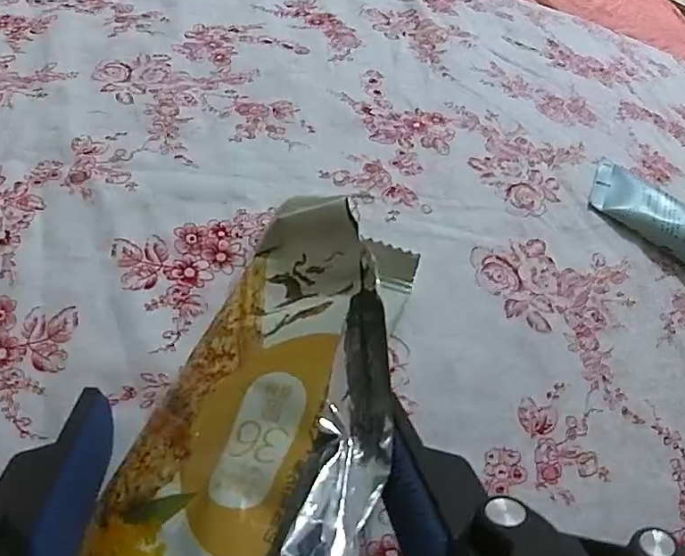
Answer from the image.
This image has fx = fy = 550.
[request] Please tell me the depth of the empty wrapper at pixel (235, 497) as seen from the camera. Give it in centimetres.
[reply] Around 8.3 centimetres.
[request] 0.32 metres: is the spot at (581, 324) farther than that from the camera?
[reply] no
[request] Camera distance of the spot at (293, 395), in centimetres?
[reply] 9.7 centimetres or so.
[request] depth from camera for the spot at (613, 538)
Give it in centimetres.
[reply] Depth: 12.3 centimetres.
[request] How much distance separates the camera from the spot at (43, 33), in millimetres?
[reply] About 215 millimetres from the camera.
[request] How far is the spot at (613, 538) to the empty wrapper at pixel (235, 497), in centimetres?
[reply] I'd say 10.5 centimetres.
